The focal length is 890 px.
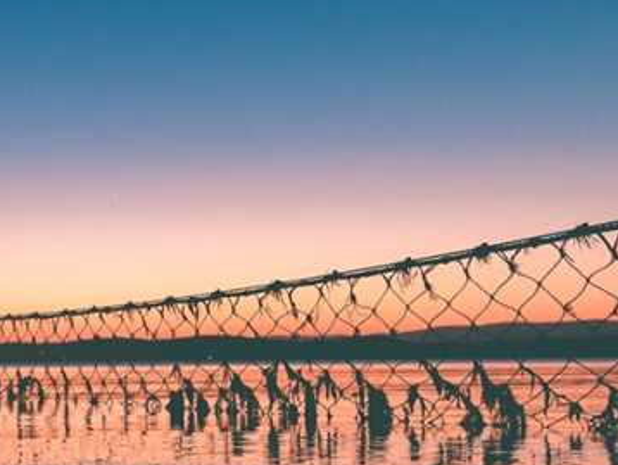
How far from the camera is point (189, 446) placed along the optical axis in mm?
17600

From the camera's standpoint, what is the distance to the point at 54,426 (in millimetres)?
24928

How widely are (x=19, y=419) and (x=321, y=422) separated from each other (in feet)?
36.8

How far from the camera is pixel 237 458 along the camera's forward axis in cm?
1511

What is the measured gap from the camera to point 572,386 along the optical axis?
169ft

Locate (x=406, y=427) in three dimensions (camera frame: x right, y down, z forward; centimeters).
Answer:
(240, 491, 2205)

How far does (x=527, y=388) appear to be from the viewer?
51372mm

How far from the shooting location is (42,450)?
55.0ft

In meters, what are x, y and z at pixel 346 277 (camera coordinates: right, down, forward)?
(0.89, 1.19, 22.67)

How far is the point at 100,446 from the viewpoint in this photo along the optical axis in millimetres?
17502

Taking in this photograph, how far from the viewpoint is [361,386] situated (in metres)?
24.0

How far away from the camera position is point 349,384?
61.5m

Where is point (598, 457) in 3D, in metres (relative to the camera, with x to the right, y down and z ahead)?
(4.74, 3.75, 14.88)
